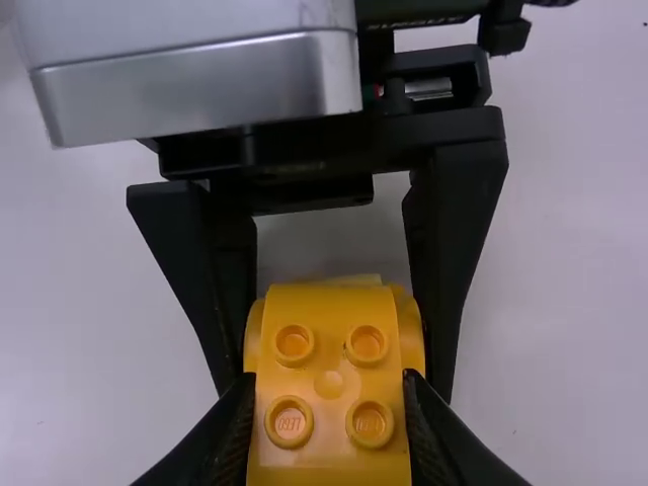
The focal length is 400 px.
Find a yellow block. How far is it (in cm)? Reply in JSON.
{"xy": [331, 344], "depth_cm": 9.0}
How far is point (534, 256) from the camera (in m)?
0.162
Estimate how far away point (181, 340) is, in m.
0.154
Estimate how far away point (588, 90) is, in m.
0.216
